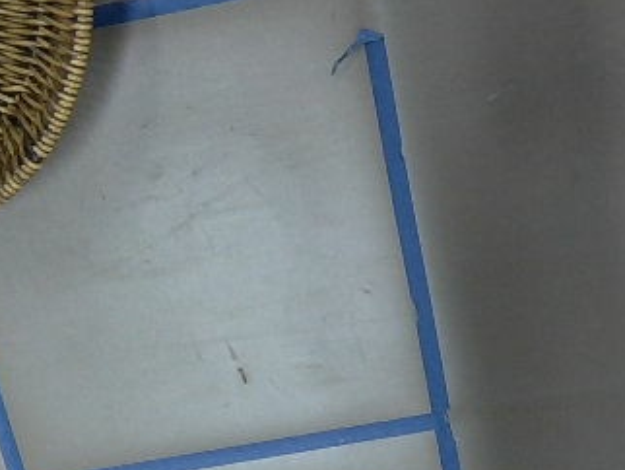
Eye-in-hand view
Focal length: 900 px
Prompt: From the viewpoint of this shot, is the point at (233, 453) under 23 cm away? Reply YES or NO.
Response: NO.

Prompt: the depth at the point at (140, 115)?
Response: 45.0 cm.

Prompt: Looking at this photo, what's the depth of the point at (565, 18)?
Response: 42.4 cm.

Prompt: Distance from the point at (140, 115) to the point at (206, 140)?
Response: 3.4 cm.

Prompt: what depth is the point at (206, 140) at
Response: 45.0 cm.

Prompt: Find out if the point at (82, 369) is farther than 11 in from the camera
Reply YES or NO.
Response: YES.

